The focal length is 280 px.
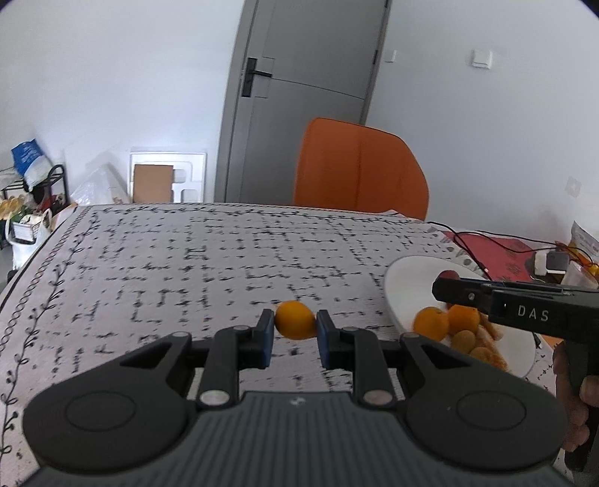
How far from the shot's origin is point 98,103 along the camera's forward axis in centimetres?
110.8

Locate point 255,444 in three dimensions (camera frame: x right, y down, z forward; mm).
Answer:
(-8, 38, 44)

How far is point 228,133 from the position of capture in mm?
1445

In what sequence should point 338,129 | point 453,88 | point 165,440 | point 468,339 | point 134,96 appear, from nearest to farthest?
point 165,440 < point 468,339 < point 338,129 < point 453,88 < point 134,96

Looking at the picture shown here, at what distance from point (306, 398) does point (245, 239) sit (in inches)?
12.13

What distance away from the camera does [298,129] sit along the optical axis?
5.061 feet

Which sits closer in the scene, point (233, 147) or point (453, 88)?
point (453, 88)

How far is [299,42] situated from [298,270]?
151.8cm

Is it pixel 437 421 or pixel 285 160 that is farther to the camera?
pixel 285 160

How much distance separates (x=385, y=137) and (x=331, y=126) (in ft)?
0.670

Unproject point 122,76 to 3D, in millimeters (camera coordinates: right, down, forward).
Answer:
(-956, -952, 1083)

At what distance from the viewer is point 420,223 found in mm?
545

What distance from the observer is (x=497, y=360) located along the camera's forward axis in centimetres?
20.9

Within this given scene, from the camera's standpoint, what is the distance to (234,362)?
76 mm

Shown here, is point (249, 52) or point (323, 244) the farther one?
point (249, 52)

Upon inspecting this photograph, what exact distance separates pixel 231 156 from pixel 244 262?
136.6 cm

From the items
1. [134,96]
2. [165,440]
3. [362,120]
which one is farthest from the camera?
[362,120]

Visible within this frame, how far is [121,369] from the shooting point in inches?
2.45

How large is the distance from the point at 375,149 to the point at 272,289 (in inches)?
26.30

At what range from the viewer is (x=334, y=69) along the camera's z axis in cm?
139.2

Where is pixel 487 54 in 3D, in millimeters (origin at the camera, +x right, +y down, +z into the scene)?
(757, -777, 696)

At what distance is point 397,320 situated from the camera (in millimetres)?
221

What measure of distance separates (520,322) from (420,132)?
1319 millimetres
